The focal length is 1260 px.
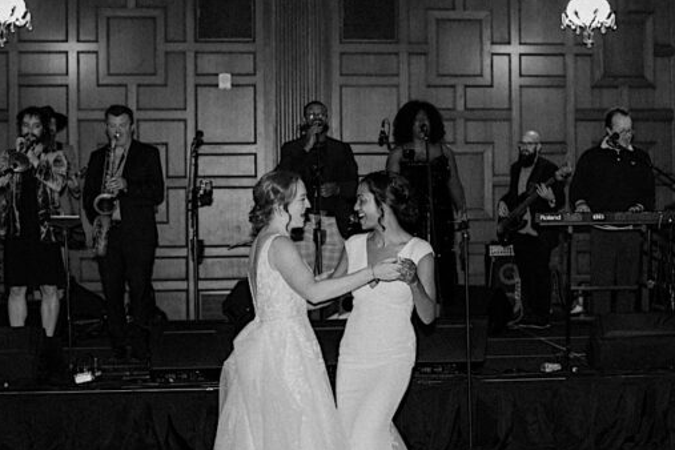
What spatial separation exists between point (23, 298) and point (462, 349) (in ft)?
9.39

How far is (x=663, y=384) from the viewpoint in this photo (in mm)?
7049

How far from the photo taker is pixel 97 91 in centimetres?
1171

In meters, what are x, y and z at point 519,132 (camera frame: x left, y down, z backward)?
(-1.72, -0.88, -11.87)

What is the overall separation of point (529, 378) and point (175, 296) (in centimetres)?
539

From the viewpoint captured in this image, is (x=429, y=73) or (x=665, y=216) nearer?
(x=665, y=216)

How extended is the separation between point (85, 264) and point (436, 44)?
3.77 meters

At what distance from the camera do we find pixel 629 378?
7.02 meters

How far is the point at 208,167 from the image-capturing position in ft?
38.4

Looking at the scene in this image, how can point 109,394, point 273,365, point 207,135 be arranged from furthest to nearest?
point 207,135 → point 109,394 → point 273,365

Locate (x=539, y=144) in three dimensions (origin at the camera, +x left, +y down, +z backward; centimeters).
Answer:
(-183, -73, -1135)

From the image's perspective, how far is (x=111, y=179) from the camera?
8147mm

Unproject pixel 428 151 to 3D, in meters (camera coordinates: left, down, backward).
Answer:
(-0.63, -0.52, -8.80)

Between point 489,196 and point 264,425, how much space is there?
743 centimetres

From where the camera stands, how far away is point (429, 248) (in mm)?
5003

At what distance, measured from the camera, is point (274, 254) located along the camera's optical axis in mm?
4706

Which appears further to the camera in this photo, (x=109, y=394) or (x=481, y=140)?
(x=481, y=140)

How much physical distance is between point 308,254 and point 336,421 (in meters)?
6.54

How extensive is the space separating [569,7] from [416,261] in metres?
6.12

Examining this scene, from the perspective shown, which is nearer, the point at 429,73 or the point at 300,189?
the point at 300,189

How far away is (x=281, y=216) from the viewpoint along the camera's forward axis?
4.73 meters

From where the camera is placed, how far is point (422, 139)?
8861mm

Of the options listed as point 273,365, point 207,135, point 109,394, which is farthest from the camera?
point 207,135
